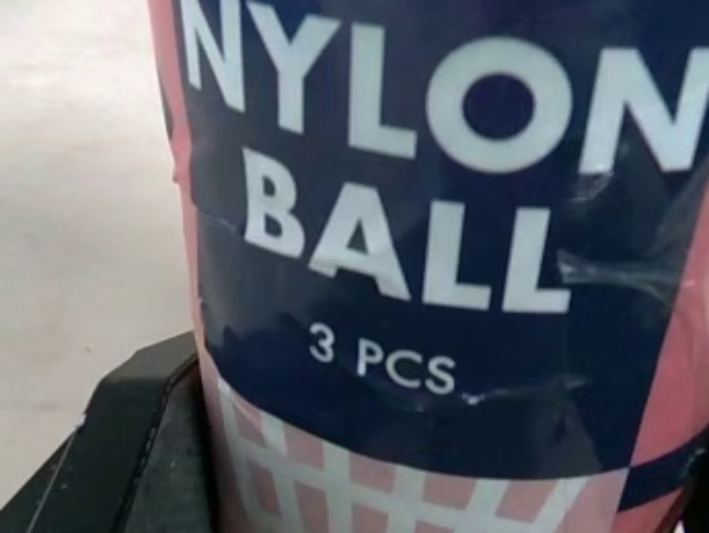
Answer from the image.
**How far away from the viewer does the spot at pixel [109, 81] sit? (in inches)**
10.3 in

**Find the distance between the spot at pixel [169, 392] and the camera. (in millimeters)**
75 mm

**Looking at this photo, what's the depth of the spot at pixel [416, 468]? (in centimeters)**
6.3 cm

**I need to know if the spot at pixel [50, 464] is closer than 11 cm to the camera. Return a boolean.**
True

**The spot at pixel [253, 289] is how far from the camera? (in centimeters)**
6.3 cm

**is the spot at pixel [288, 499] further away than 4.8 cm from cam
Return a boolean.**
True

